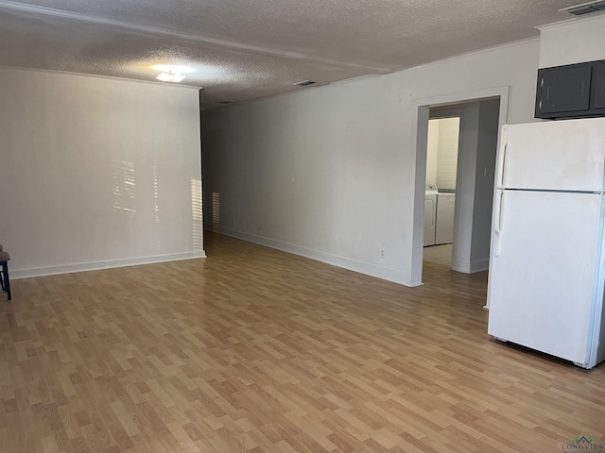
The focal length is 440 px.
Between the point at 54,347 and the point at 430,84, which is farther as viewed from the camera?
the point at 430,84

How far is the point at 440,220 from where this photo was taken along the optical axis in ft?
24.9

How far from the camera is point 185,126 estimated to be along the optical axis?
6.34m

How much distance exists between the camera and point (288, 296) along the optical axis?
4.72 metres

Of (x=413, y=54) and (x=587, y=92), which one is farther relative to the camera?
(x=413, y=54)

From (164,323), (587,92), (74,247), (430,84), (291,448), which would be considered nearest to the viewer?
(291,448)

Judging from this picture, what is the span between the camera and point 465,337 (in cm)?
364

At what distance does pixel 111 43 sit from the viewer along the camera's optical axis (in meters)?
4.02

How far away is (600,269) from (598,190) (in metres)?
0.53

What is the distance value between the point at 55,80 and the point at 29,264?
2.26 m

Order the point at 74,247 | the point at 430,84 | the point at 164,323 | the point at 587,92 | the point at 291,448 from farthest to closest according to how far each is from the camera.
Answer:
the point at 74,247 > the point at 430,84 > the point at 164,323 > the point at 587,92 > the point at 291,448

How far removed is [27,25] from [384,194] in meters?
3.87

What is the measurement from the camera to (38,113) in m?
5.27

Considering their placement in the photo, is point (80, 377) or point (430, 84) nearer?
point (80, 377)

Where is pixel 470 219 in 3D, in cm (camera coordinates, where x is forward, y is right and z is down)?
(583, 222, -9)

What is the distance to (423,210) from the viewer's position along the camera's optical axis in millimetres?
5082

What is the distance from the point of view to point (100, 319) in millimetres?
3943

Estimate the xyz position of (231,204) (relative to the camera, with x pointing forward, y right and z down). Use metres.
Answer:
(8.64, -1.40, -0.44)

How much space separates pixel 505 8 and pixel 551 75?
0.68 m

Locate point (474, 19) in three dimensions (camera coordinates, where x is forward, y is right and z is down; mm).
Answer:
(3295, 1282, -1550)

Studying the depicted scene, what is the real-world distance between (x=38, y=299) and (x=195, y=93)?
11.3 feet

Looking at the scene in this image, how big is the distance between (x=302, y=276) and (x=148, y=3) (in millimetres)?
3522

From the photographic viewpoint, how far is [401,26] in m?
3.47
